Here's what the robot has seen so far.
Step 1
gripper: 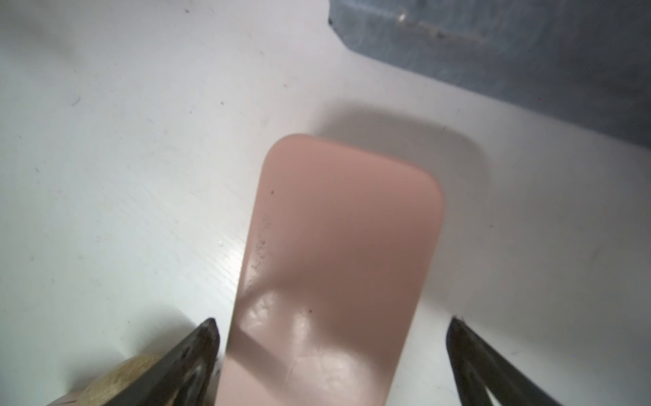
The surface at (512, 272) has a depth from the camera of 99 millimetres.
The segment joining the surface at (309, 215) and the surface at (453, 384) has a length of 106 millimetres.
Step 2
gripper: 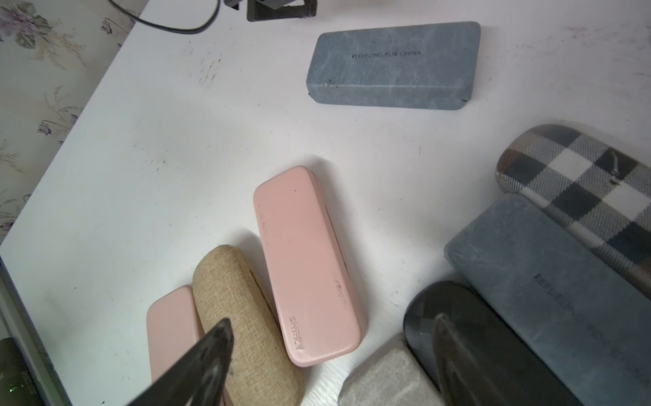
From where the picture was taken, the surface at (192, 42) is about 384 millimetres away.
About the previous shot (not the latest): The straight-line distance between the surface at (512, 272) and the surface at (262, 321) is 106 millimetres.
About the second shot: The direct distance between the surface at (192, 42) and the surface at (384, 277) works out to 455 millimetres.
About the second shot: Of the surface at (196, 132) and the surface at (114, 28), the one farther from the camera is the surface at (114, 28).
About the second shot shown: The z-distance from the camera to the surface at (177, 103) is 357 millimetres.
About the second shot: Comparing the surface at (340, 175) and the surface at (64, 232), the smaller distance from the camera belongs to the surface at (340, 175).
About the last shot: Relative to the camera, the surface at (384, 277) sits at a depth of 206 millimetres.
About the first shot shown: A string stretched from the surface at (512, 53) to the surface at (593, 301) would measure 101 millimetres.
